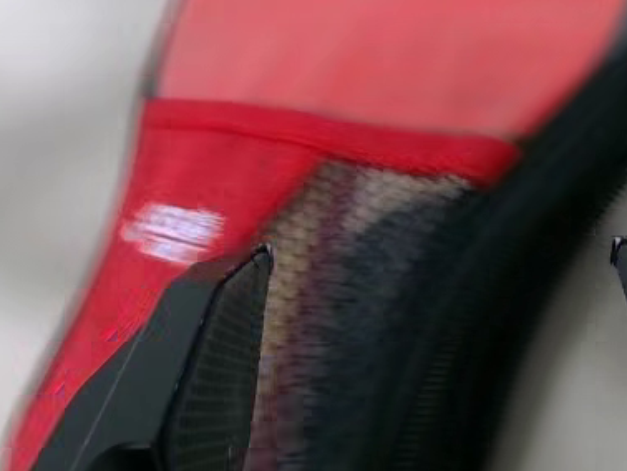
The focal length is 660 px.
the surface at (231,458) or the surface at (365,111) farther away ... The surface at (365,111)
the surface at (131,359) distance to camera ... 7.1 cm
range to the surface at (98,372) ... 7.0 cm
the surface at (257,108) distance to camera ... 16.3 cm
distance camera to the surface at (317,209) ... 14.1 cm
